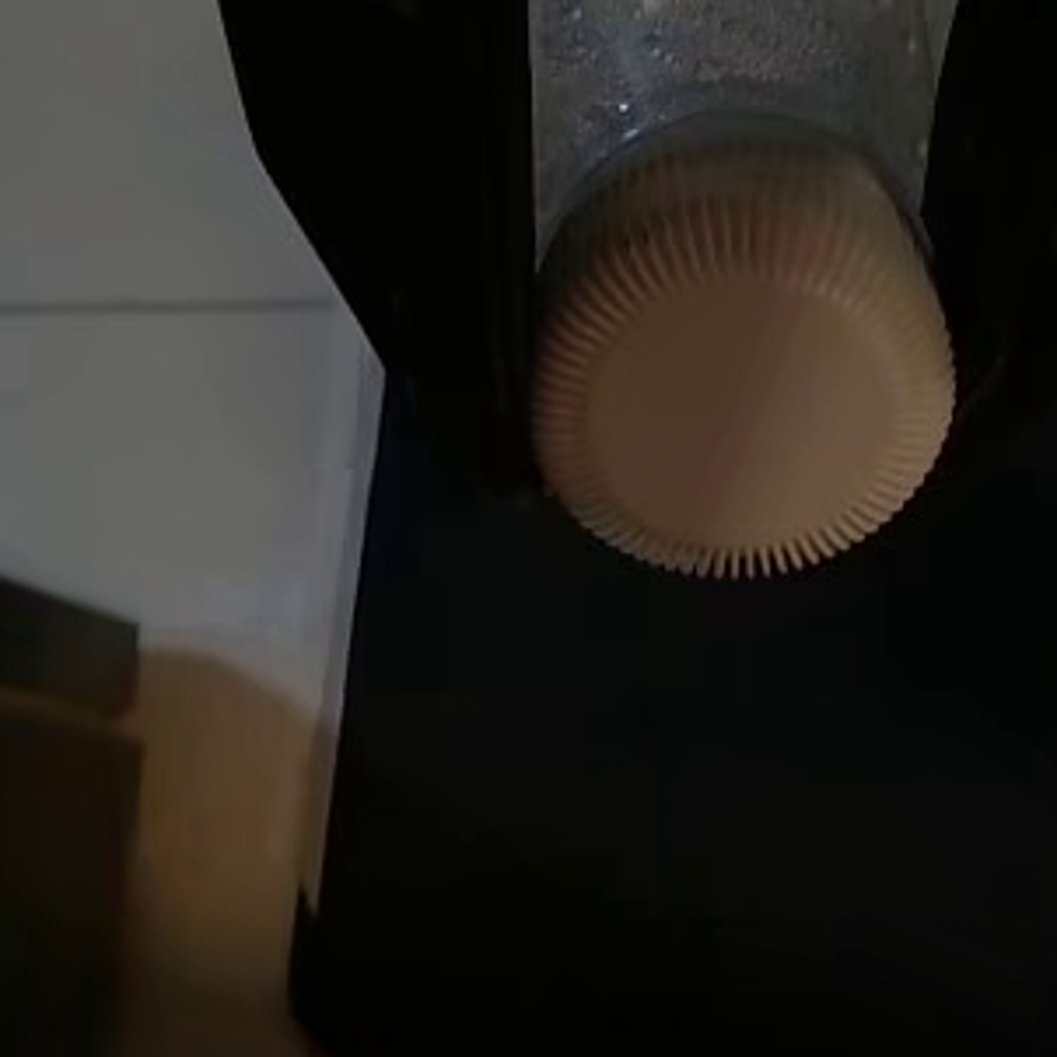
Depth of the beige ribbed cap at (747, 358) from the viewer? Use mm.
83 mm

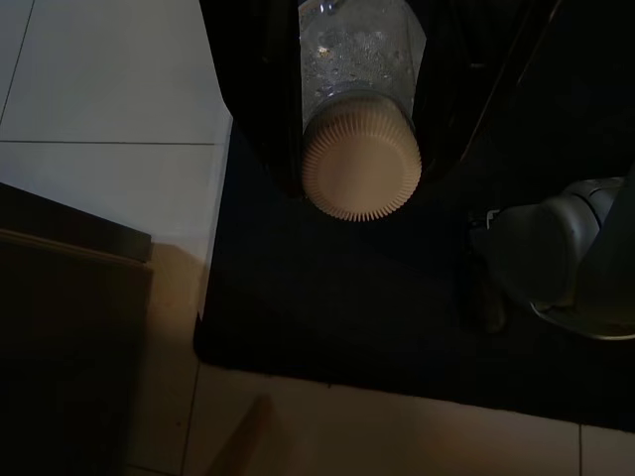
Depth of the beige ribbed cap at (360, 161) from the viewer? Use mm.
79 mm

